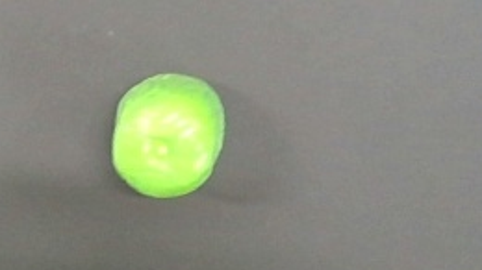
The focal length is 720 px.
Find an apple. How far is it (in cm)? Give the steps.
Location: (169, 134)
Endpoints: (168, 74), (168, 198)
Size in pixels = 198 - 74 = 124 px
Real size: about 7.5 cm
Distance from the camera = focal length * real size / size in pixels = 720 * 7.5 / 124 = 43.5 cm
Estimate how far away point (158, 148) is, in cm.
41.2
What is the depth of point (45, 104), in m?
0.486
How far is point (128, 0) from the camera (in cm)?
46.7
